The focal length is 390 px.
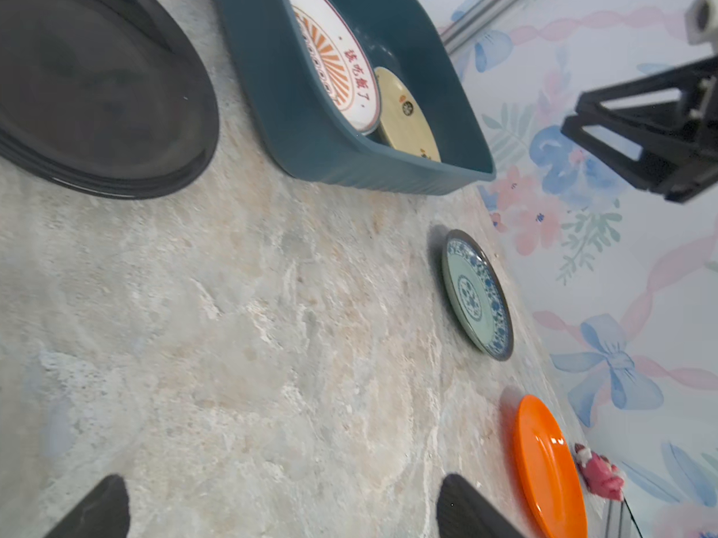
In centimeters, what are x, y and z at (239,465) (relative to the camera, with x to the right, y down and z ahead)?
(-6.0, 9.2, 18.5)

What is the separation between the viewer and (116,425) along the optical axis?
0.15 metres

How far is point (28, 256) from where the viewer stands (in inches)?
5.46

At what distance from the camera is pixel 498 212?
0.75 meters

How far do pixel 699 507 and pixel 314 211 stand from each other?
2.354 feet

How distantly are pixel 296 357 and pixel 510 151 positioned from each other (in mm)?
619

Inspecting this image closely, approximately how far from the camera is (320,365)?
0.26 metres

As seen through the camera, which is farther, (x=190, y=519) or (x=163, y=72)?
(x=163, y=72)

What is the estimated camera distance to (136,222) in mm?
183

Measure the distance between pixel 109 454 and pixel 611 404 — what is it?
2.449ft

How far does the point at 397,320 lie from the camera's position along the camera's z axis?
0.35m

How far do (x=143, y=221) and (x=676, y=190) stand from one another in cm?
39.6

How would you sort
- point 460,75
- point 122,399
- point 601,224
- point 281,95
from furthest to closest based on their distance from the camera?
point 460,75, point 601,224, point 281,95, point 122,399

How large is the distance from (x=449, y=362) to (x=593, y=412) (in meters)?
0.44

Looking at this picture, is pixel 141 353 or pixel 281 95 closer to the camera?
pixel 141 353

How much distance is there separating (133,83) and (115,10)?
0.04 m

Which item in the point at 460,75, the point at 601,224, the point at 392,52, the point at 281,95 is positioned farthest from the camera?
the point at 460,75

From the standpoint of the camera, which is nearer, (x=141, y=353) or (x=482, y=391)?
(x=141, y=353)

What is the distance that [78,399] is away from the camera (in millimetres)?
138

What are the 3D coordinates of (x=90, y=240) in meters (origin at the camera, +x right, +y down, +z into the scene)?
(-0.126, -0.013, 0.162)

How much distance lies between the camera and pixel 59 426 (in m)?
0.13

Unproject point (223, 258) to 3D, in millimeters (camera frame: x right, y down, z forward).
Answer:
(-82, -6, 221)

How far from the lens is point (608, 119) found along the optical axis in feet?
1.11
